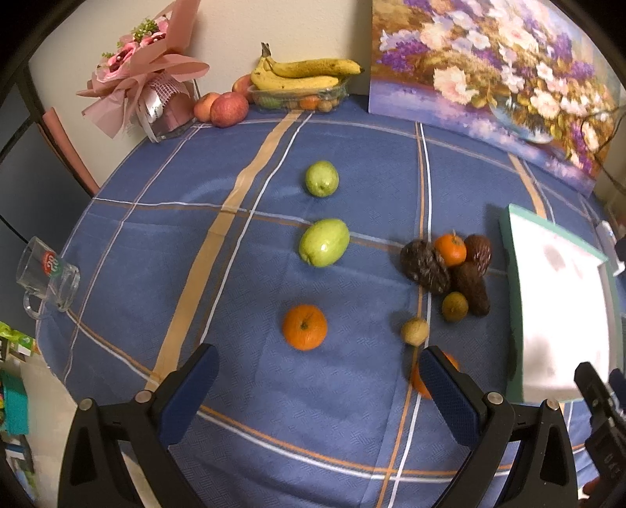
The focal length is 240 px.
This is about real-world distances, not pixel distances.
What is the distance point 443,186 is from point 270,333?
0.273 m

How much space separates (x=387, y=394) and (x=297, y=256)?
0.151m

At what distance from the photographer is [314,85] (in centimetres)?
32.5

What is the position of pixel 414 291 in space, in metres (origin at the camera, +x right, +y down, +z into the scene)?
(0.092, 0.016, 0.212)

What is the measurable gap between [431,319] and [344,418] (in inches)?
4.52

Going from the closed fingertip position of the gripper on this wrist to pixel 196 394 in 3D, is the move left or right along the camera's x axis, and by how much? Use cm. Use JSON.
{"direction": "left", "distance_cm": 4.7}

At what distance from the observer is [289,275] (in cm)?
22.6

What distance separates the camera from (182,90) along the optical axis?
0.957 feet

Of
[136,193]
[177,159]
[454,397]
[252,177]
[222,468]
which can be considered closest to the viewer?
[454,397]

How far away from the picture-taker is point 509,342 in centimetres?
17.6

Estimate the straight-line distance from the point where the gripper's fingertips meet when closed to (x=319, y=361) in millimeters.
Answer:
70

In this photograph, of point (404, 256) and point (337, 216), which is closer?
point (404, 256)

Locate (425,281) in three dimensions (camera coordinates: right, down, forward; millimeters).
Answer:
(98, 6, 200)

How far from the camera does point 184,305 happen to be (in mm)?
217

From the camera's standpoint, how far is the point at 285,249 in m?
0.239

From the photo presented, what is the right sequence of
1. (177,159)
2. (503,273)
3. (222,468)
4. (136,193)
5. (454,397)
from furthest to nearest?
(177,159), (136,193), (503,273), (222,468), (454,397)

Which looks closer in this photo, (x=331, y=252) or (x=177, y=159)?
(x=331, y=252)

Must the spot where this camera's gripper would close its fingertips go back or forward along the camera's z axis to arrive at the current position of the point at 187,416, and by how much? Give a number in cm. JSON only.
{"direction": "back", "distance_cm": 6.2}

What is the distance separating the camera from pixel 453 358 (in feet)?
0.588

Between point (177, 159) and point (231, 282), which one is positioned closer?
point (231, 282)

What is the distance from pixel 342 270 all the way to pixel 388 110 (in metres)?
0.338

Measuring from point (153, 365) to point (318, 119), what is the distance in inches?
17.05

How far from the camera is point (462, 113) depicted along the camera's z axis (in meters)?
0.302

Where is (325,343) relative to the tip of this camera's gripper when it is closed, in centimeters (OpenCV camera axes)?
(0.8, 2.3, 6.5)

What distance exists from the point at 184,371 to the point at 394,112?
47.2 cm

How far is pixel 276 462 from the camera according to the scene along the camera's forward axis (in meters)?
0.150

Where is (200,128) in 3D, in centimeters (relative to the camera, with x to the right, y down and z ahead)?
(-24.2, -30.6, 39.2)
